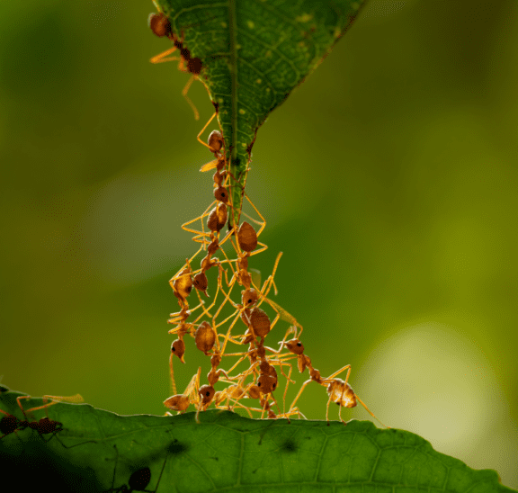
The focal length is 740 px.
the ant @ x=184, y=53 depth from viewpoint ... 0.07m
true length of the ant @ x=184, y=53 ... 0.01m
